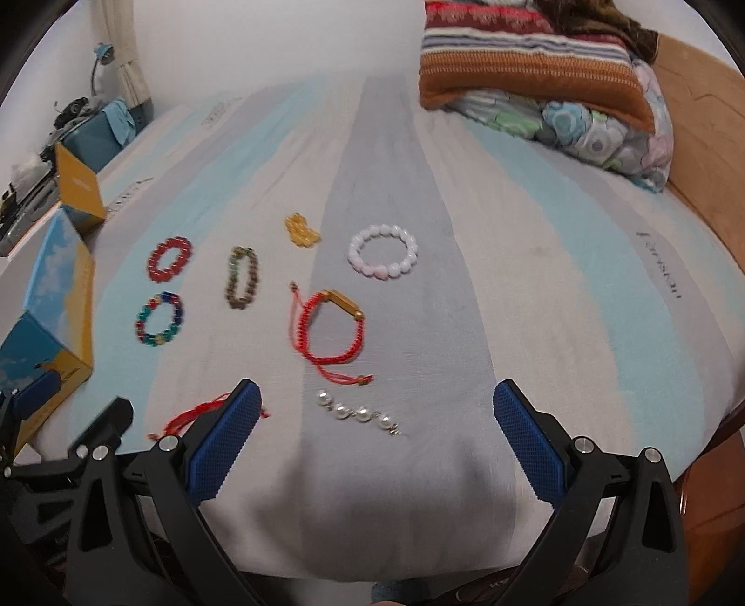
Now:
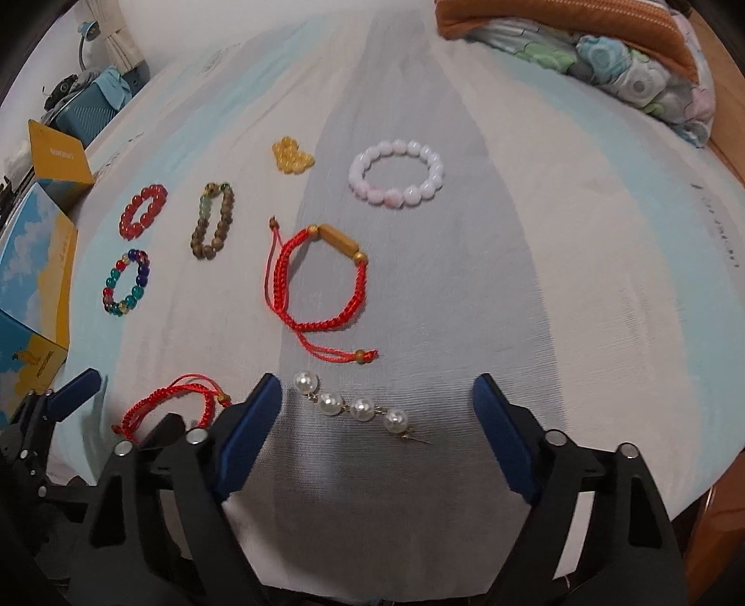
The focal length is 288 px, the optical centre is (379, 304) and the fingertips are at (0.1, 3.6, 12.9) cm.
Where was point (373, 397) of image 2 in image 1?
[370, 406]
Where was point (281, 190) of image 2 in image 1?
[295, 259]
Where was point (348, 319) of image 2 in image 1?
[352, 355]
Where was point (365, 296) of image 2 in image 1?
[363, 341]
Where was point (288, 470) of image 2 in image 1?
[311, 458]
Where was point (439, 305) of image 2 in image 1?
[414, 347]
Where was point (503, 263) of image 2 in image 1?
[459, 318]
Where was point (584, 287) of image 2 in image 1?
[521, 333]
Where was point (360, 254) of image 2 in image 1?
[359, 312]
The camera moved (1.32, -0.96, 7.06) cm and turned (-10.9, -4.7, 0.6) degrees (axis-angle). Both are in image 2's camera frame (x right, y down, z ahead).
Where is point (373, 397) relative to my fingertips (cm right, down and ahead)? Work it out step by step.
Same point in image 1: (370, 406)
Lens distortion: small
Without the rotation = (370, 406) rotated by (10.9, 4.7, -0.6) degrees = (394, 348)
Shift in y = 348 - 397 = -49 px
Pixels from centre = 348 - 304 = 44 px
Depth = (focal length * move down - pixels from centre * move ahead) / shift = (288 * (-0.96) - 44 * 7.06) / (-49) = (-276.48 - 310.64) / (-49) = -587.12 / (-49) = 12.0 cm
Right of the camera = (x - centre x) * depth / focal length = (373 - 379) * 12.0 / 288 = -0.2 cm
Down from the camera = (y - centre y) * depth / focal length = (397 - 304) * 12.0 / 288 = 3.9 cm
From the fingertips = (right, down, depth) - fingertips = (-0.2, 3.9, 12.0) - (0.1, 3.6, 12.9) = (-0.3, 0.3, -0.9) cm
Between the fingers? yes
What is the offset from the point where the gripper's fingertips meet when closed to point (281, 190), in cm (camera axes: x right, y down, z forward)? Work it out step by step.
Same point in image 1: (295, 259)
Lens distortion: too large to triangulate
Depth ~ 19.4 cm
Right of the camera ~ -7.4 cm
Down from the camera ~ -8.5 cm
From the fingertips = (right, down, depth) - fingertips = (-7.4, -8.5, 19.4) - (0.1, 3.6, 12.9) = (-7.5, -12.1, 6.5) cm
Between the fingers? no
